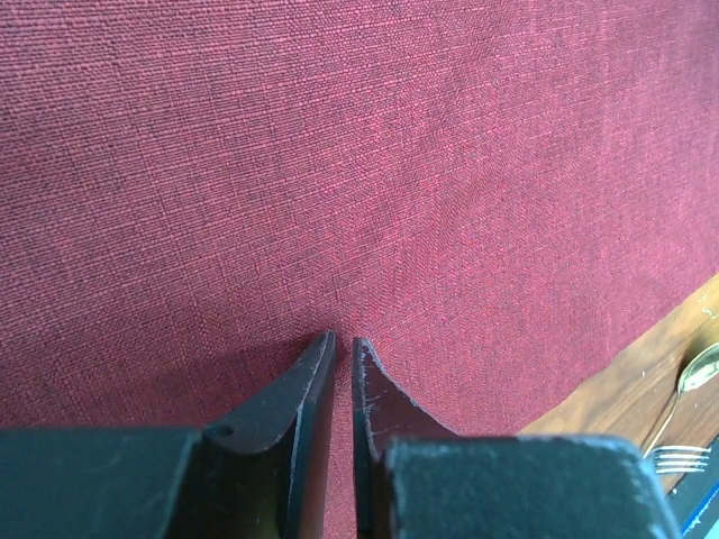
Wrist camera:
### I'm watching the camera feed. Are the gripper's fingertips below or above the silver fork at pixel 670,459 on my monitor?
In the image, the gripper's fingertips are above the silver fork at pixel 670,459.

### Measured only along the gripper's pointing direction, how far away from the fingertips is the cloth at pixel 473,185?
Something like 5.7 cm.

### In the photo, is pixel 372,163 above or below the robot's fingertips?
In the photo, pixel 372,163 is above the robot's fingertips.

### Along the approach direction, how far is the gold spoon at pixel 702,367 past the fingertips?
8.2 cm or so.

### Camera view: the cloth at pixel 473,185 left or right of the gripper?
From what I can see, right.

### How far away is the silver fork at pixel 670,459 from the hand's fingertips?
It's 12.0 cm.

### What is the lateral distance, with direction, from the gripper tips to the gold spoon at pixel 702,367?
Maybe 26.3 cm to the right.

